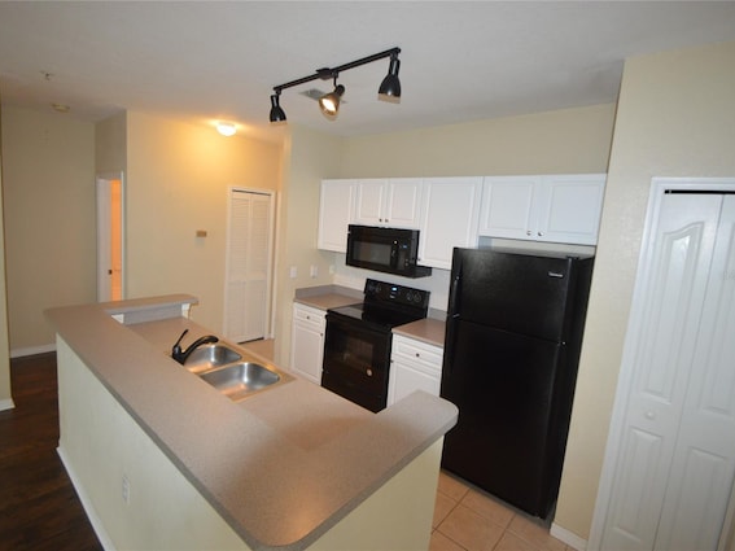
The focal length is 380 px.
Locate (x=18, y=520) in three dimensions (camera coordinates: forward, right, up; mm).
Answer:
(1956, -1892, -1328)

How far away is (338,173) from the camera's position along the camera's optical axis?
4126mm

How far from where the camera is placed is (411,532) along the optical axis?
4.23ft

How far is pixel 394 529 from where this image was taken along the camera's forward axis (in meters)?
1.19

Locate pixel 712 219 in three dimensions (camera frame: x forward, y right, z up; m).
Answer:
(1.79, 1.56, 0.25)

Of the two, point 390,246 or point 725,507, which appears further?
point 390,246

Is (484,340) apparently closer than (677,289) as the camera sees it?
No

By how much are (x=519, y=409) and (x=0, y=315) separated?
3.92 meters

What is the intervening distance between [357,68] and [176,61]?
3.53 ft

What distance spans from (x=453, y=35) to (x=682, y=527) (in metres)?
2.63

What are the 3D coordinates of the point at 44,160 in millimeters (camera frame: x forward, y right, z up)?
(3850, -3436, 1227)

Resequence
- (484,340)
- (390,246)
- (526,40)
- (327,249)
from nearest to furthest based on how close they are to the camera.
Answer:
1. (526,40)
2. (484,340)
3. (390,246)
4. (327,249)

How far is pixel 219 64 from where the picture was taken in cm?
220

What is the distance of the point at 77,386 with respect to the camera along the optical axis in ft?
6.70

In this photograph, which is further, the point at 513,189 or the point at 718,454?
the point at 513,189

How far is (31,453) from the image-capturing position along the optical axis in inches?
97.5

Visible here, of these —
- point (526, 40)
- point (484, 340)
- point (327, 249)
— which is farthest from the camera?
point (327, 249)

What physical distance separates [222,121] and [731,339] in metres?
3.97

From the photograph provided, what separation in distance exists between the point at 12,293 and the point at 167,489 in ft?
13.3

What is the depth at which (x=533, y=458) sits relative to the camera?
2318 millimetres

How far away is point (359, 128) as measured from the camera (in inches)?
144

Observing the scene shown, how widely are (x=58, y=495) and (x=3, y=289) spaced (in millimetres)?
1771

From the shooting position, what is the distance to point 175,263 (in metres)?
3.97
